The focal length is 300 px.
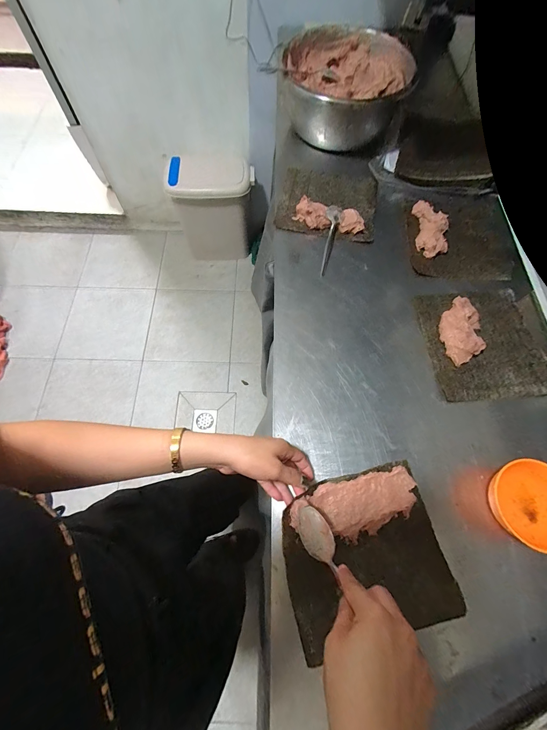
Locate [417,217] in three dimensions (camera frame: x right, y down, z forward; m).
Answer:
(0.296, -0.303, 0.619)

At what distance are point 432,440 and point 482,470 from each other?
0.250 feet

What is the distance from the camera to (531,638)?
36.3 centimetres

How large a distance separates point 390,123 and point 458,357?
0.532 meters

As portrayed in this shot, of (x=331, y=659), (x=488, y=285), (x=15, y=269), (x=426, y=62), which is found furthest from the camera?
(x=15, y=269)

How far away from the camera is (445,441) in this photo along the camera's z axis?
454 millimetres

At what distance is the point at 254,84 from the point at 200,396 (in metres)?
1.192

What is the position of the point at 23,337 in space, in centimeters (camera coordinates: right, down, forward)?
(-120.4, -13.1, 144.6)

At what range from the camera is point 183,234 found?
1.682 m

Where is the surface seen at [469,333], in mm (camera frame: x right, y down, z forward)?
(317, -52, 487)

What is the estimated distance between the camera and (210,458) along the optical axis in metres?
0.336

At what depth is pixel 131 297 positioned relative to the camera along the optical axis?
157.2 cm

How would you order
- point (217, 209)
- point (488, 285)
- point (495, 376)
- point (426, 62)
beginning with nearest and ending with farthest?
1. point (495, 376)
2. point (488, 285)
3. point (426, 62)
4. point (217, 209)

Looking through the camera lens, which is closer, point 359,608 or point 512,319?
point 359,608

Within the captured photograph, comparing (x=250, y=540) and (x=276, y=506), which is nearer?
(x=276, y=506)

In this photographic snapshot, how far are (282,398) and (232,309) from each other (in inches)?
43.70

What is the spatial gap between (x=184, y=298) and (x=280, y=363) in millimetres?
1209

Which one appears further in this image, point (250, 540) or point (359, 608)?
point (250, 540)

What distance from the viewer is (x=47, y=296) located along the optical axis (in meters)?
1.568

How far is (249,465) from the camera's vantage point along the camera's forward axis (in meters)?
0.336

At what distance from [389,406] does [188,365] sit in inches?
43.32

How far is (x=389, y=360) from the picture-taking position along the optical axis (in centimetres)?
50.1

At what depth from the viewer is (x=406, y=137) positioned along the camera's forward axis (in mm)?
655
